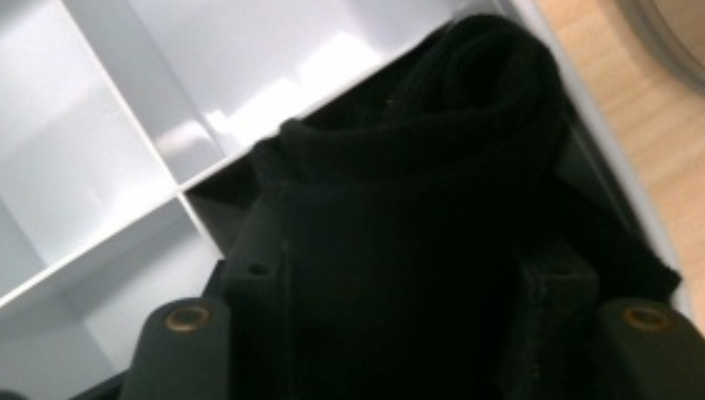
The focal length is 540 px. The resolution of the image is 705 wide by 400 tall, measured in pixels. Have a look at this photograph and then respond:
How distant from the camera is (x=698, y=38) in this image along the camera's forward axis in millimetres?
155

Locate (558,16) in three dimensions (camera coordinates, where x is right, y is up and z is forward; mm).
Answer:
(58, 52, 154)

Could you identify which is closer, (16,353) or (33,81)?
(16,353)

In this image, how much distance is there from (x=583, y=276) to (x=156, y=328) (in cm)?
5.6

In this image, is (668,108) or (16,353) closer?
(16,353)

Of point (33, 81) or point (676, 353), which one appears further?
point (33, 81)

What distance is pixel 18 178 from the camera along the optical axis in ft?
0.505

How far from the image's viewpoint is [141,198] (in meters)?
0.155

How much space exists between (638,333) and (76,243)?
147 mm

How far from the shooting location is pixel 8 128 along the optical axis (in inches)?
6.01

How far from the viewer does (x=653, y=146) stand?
0.157 meters

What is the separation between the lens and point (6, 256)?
0.470ft

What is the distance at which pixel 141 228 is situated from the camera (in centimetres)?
14.5

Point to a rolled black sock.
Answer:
(431, 183)

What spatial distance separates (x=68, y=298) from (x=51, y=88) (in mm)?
61

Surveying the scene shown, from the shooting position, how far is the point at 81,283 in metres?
0.157

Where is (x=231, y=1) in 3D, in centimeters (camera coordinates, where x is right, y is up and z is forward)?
(-3.4, 5.6, 15.2)
